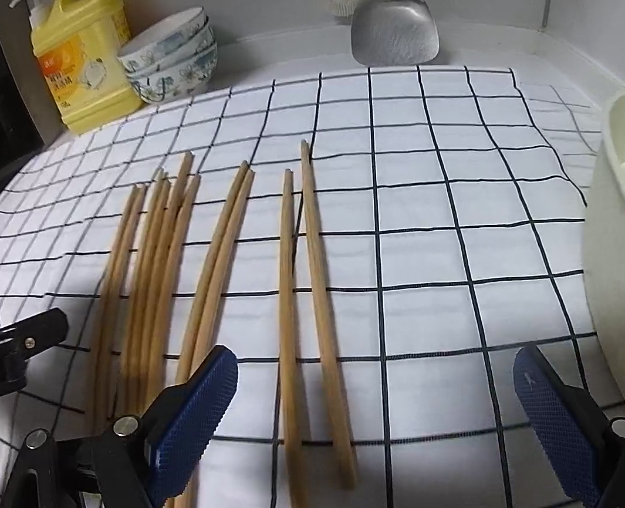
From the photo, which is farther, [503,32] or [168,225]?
[503,32]

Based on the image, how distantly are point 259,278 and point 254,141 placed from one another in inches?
5.75

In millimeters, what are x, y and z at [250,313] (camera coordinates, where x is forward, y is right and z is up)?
(186, -33, -31)

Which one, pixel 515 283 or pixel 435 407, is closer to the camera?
pixel 435 407

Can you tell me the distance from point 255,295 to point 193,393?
0.11m

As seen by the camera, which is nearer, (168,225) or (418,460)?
(418,460)

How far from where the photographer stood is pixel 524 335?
0.480 feet

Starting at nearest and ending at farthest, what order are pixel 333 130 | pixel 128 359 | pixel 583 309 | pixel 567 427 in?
pixel 567 427 → pixel 583 309 → pixel 128 359 → pixel 333 130

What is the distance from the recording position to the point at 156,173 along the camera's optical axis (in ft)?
0.98

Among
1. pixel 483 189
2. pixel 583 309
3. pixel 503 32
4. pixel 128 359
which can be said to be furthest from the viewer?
pixel 503 32

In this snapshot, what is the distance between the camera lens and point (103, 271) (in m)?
0.23

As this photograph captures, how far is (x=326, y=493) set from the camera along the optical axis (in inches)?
4.79

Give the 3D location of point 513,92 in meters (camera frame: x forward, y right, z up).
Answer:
(0.274, 0.181, 0.154)

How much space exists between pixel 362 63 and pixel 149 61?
23.5cm

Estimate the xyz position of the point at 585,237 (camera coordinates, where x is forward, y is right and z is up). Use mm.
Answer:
(153, 145, 10)

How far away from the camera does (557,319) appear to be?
14.6 centimetres

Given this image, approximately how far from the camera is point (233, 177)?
0.27m

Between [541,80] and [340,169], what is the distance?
0.28 metres

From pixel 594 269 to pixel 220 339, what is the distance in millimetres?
189

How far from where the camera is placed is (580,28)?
279mm

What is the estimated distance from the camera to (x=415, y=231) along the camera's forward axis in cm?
20.1

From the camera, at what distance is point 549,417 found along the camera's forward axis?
0.07 meters

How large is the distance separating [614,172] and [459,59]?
348 millimetres
